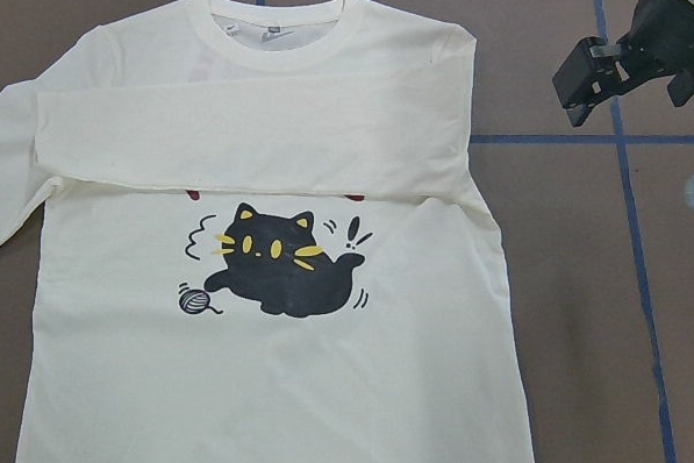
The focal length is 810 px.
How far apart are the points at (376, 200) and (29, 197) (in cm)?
36.6
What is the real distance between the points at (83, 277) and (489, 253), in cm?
42.4
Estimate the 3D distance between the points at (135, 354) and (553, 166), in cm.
49.3
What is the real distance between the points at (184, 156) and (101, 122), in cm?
9.9
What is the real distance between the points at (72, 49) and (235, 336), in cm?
38.5
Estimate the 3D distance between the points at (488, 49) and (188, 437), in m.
0.549
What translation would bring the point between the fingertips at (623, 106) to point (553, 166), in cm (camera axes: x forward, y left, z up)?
19.8, -0.7, -3.5
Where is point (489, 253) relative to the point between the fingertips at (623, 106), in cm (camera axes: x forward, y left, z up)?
15.6, 7.4, -12.8
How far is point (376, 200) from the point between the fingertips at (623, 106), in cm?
26.9
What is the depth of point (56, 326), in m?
0.818
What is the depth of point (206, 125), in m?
0.899
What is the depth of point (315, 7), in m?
0.955
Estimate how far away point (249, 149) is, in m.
0.889
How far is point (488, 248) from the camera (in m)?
0.854
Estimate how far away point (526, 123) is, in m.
0.910
